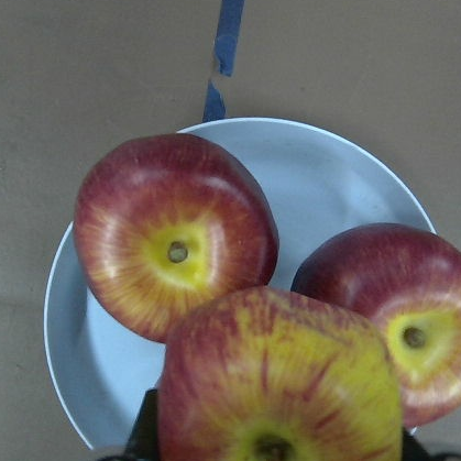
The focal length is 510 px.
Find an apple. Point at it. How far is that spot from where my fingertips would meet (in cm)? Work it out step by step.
Where the fingertips would meet: pixel (259, 415), depth ≈ 16.0 cm
Apple: pixel (278, 394), depth ≈ 11.6 cm
Forward = object depth - fingertip depth = 11.6 - 16.0 = -4.4 cm
Right of the fingertips ≈ 0.1 cm
Down from the fingertips ≈ -2.1 cm
Total distance = sqrt(forward^2 + right^2 + down^2) = sqrt((-4.4)^2 + 0.1^2 + (-2.1)^2) = 4.9 cm
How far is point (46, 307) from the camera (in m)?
0.22
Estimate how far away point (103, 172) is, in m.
0.17
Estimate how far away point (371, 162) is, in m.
0.22
